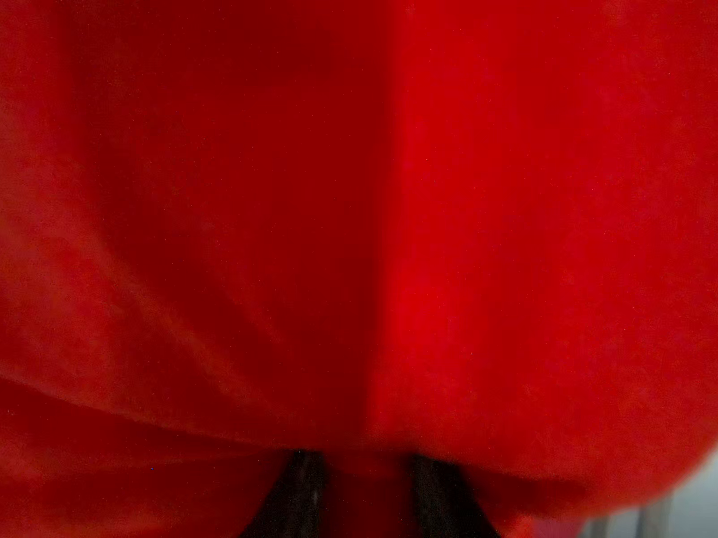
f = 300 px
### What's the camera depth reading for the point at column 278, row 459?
8.5 cm

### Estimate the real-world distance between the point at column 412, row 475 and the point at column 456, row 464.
1.2 cm

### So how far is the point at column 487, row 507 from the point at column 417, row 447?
2.3 cm

